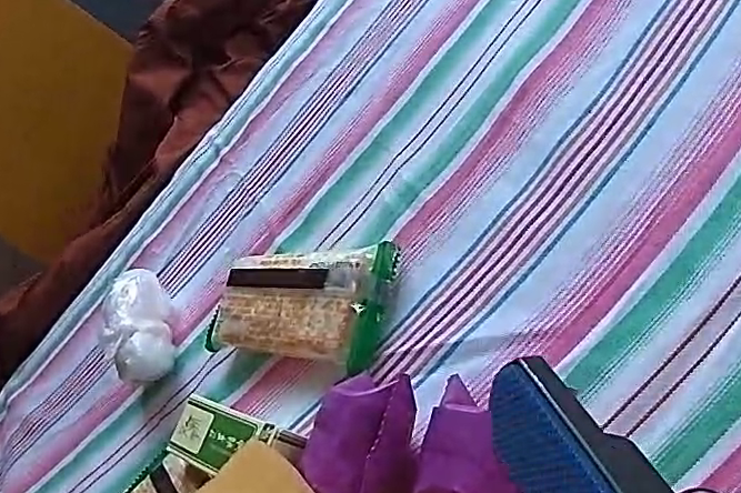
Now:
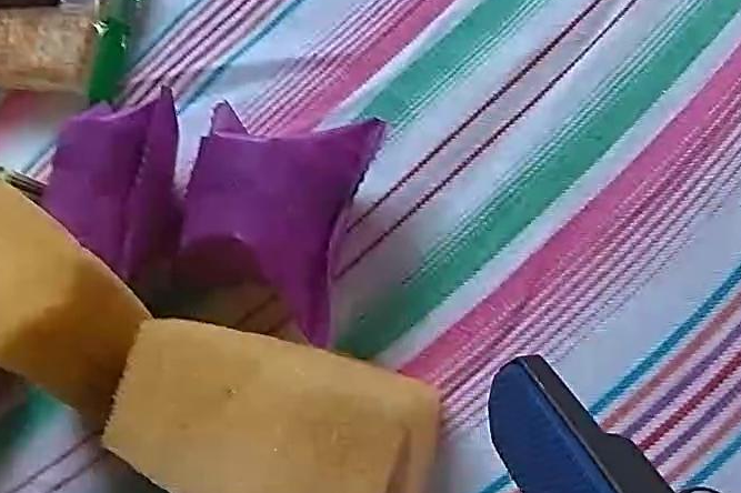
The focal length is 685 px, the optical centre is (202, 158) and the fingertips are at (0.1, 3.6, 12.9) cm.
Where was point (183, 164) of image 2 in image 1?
[419, 429]
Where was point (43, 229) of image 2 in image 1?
[291, 491]
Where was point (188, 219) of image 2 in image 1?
[420, 473]
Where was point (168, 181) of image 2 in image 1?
[405, 443]
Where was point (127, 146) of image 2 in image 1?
[368, 419]
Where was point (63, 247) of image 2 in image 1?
out of view
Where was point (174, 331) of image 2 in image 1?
out of view
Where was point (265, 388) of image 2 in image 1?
out of view
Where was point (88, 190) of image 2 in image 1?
[334, 454]
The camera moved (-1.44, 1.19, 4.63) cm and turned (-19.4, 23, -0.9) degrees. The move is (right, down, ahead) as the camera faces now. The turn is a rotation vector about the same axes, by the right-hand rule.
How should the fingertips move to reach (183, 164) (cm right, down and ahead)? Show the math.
Match in image 1: (419, 429)
Lens distortion: too large to triangulate
Depth ≈ 21.7 cm
Right of the camera = (x − centre x) × depth ÷ focal length = (183 − 202) × 21.7 ÷ 685 = -0.6 cm
Down from the camera = (y − centre y) × depth ÷ focal length = (164 − 158) × 21.7 ÷ 685 = 0.2 cm
Offset = (right, down, depth) − fingertips = (-0.6, 0.2, 21.7) − (0.1, 3.6, 12.9) = (-0.7, -3.4, 8.8) cm
Would the fingertips close on that exact spot? no
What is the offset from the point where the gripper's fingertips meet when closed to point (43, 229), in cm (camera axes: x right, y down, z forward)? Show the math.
Match in image 1: (291, 491)
Lens distortion: too large to triangulate
Depth ≈ 15.4 cm
Right of the camera = (x − centre x) × depth ÷ focal length = (43 − 202) × 15.4 ÷ 685 = -3.6 cm
Down from the camera = (y − centre y) × depth ÷ focal length = (229 − 158) × 15.4 ÷ 685 = 1.6 cm
Offset = (right, down, depth) − fingertips = (-3.6, 1.6, 15.4) − (0.1, 3.6, 12.9) = (-3.7, -2.0, 2.5) cm
Would the fingertips close on that exact spot? no
